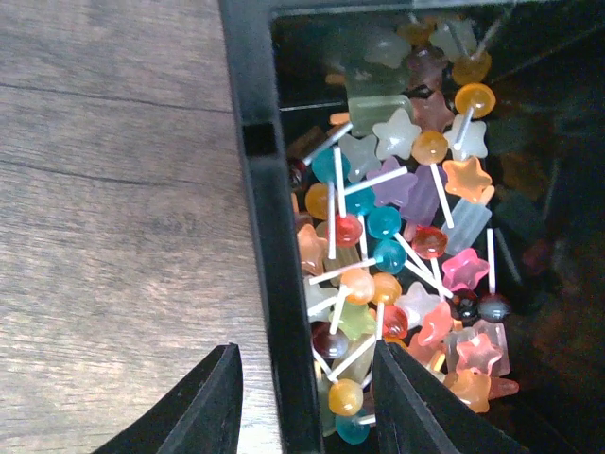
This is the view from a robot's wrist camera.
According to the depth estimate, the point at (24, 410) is 0.150 meters from the camera.
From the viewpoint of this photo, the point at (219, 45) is 0.152 meters away.
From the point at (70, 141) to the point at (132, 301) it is 0.069 meters.
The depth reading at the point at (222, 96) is 0.154 meters.
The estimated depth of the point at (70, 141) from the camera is 0.146 meters.
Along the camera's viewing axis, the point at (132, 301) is 0.154 meters out.
